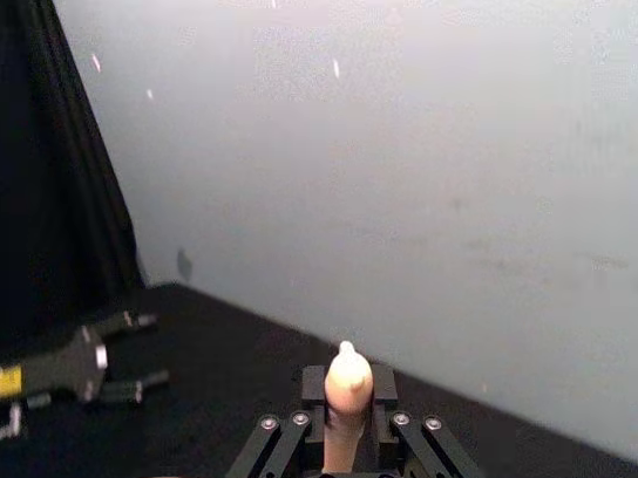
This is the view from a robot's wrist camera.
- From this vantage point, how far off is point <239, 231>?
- Approximately 0.730 m.
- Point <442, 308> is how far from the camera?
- I'd say 0.493 m.
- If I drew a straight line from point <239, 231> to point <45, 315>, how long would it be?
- My estimate is 0.534 m.
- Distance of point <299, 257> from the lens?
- Estimated at 0.642 m.
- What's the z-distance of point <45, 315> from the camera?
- The camera is 0.966 m from point <45, 315>.
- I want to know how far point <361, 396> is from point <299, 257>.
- Around 0.499 m, point to point.
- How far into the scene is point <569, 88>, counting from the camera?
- Roughly 0.333 m.
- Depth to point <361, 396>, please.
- Point <361, 396> sits about 0.145 m away.
